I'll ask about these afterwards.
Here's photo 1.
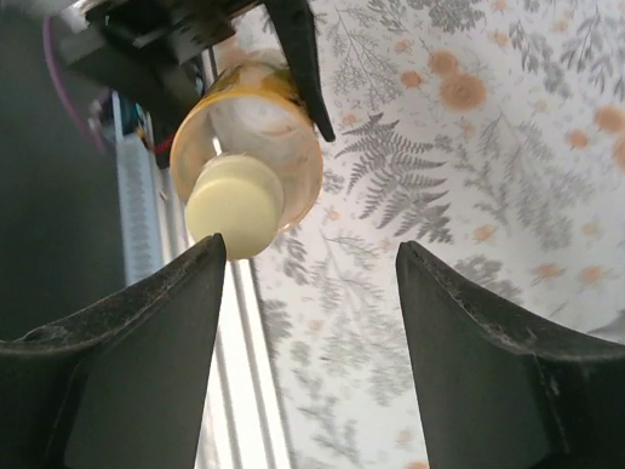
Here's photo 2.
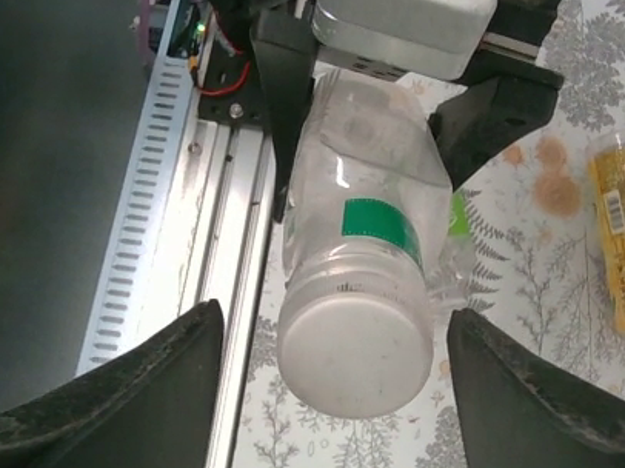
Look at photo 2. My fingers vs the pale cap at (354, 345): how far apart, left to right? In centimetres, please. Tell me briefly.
My estimate is 0.5cm to the right.
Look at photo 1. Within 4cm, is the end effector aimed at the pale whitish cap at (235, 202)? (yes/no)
Yes.
